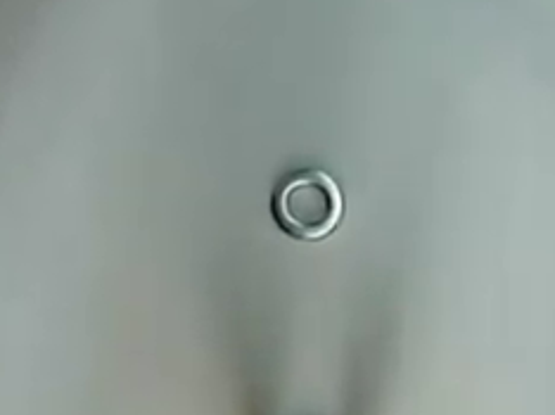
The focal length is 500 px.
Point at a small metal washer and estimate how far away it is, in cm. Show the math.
Location: (304, 181)
Edges: (273, 205), (342, 205)
Size in the image = 342 - 273 = 69 px
True size ≈ 1.8 cm
Depth = focal length × true size / size in the image = 500 × 1.8 / 69 = 13.0 cm
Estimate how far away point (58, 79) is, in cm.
14.5
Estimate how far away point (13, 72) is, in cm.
14.6
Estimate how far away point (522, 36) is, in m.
0.144
